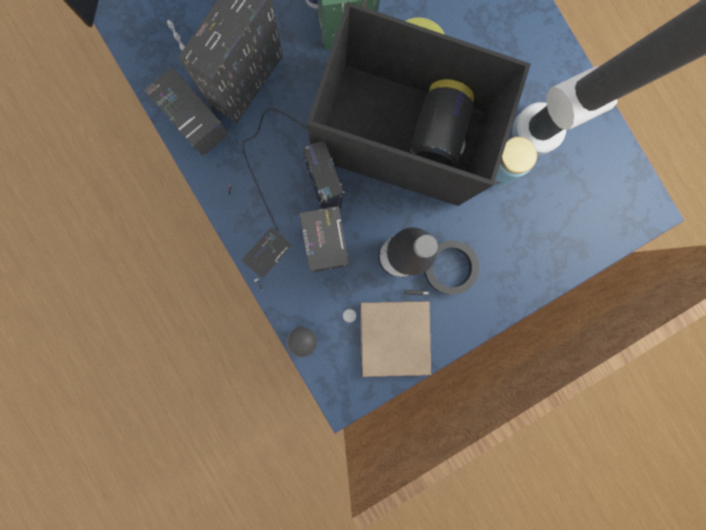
Quick one: depth of the box at (395, 338) (m)?

Somewhere near 0.98 m.

Depth-wise, which is further back, the surface at (278, 356) or the jar at (443, 123)?

It's the surface at (278, 356).

Find the distance between the surface at (330, 10) and the camera. Report lengths in m.

Around 0.87 m.

Is the surface at (83, 147) less than 1 m from the camera? Reply YES or NO.

NO.

From this vantage point, how far off is the surface at (406, 75) (m)?

It's 0.97 m away.

Need depth of the surface at (57, 413) from the camera. Report lengths in m.

1.64 m.

What's the camera depth reading for the surface at (222, 522) (m)?

Roughly 1.66 m from the viewpoint.

